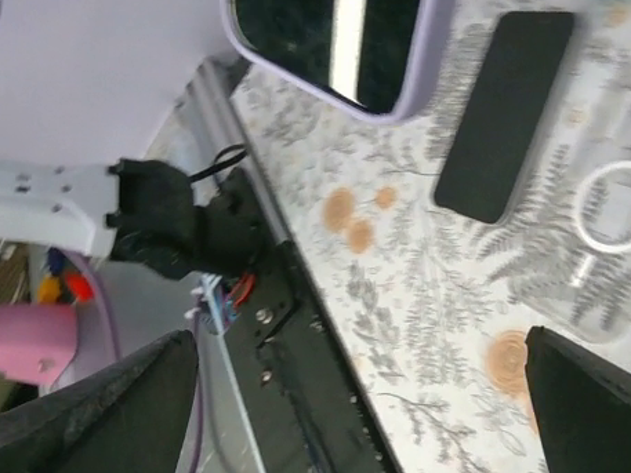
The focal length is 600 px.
Q1. Report the depth value at the spot at pixel (537,464). (in millimeters) No need to be exact. Number only.
A1. 333

Q2. Estimate how far from the lens the spot at pixel (424,448) is. (in millimeters) No need to be exact. Number only.
A2. 396

Q3. How much is the distance from the spot at pixel (44,59) to the spot at pixel (546,177)? (in millimeters) No need to be exact. Number only.
A3. 605

